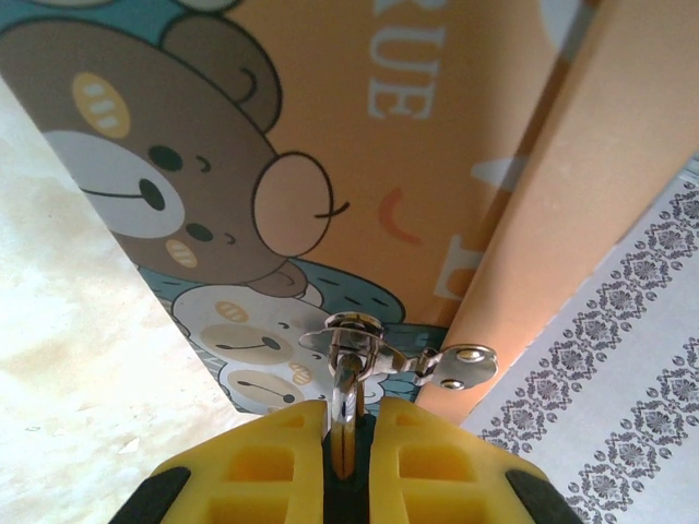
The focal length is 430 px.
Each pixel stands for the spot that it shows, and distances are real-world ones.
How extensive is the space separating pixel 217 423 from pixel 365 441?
28.8 centimetres

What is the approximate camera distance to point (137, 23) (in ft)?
0.146

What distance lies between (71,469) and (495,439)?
60.7 centimetres

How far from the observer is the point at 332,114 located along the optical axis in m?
0.048

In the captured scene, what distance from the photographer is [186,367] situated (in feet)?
0.823

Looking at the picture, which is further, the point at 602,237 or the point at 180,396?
the point at 180,396

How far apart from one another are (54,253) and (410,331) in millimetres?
130

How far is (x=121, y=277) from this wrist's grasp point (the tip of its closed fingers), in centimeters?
12.4

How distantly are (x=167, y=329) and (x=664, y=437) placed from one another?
2.295ft

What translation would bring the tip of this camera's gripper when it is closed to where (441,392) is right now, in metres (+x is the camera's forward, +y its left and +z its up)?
(0.002, -0.021, 0.006)

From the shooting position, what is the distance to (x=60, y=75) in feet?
0.169

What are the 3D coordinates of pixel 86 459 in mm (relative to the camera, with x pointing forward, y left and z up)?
(233, 140, -106)

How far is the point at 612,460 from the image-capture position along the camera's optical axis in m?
0.614

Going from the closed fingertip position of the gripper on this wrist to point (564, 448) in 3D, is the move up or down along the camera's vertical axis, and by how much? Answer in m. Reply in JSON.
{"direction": "down", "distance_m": 0.239}

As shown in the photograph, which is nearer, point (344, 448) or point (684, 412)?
point (344, 448)

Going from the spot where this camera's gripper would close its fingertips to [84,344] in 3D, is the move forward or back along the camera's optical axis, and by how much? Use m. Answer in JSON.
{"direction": "forward", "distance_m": 0.087}

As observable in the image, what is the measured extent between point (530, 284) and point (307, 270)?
1.36 inches

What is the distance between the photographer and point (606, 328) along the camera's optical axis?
0.656m

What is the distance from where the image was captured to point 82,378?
19.2cm

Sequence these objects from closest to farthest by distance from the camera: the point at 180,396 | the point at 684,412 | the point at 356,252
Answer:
the point at 356,252, the point at 180,396, the point at 684,412

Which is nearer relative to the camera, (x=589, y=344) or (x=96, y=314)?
(x=96, y=314)

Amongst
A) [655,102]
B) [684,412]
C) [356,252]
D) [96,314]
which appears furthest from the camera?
[684,412]

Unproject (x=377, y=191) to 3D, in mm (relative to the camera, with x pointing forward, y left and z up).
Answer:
(55, -4, 9)

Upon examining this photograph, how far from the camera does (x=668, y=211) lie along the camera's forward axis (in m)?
0.667

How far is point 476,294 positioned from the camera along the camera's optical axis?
2.63 inches

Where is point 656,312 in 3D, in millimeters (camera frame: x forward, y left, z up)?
(640, -474, -71)

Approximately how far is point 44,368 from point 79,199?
7.9cm
